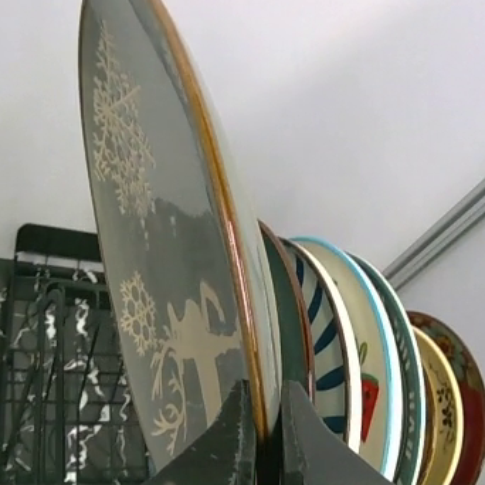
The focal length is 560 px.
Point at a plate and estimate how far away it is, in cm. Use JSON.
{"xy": [377, 355], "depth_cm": 26.0}
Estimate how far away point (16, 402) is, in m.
0.555
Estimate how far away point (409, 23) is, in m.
0.456
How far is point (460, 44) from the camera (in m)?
0.482
